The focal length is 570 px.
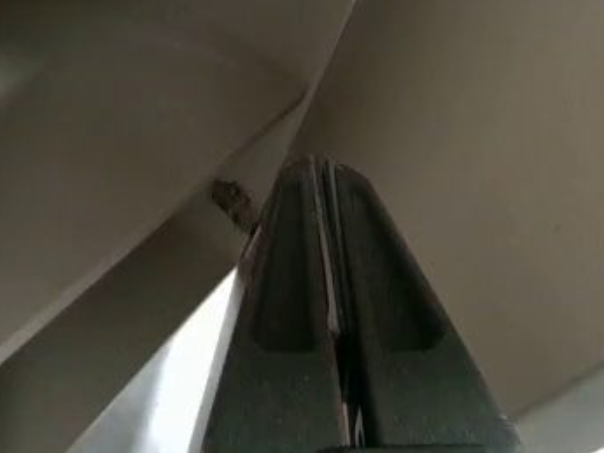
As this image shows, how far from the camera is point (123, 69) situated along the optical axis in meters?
0.425

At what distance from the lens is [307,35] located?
0.487m

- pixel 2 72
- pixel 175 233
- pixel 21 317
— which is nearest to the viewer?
pixel 21 317

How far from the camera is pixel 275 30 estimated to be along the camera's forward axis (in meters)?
0.499

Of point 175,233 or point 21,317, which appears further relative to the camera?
point 175,233

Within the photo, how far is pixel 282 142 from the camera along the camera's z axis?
1.783 feet

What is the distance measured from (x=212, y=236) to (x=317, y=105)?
248 millimetres

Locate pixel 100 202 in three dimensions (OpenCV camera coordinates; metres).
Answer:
(-0.117, -0.014, 0.328)

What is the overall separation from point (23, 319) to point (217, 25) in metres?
0.350

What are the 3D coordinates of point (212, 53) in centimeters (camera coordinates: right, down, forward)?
(-7.7, -15.0, 48.9)

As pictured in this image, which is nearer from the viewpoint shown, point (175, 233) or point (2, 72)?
point (2, 72)

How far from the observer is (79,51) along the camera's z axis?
1.380 ft

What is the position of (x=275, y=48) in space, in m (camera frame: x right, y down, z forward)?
(-0.023, -0.160, 0.509)

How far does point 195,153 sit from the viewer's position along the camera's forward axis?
15.33 inches

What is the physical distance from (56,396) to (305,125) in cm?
32.6

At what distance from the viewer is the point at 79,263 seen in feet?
0.969

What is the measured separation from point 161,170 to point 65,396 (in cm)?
26.3

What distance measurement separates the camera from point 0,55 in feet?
1.262

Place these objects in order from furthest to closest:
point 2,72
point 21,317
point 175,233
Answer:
point 175,233, point 2,72, point 21,317

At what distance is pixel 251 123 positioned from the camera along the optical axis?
43.7 cm

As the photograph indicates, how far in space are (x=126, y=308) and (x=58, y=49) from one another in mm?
276

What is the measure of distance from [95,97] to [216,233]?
29.5 centimetres
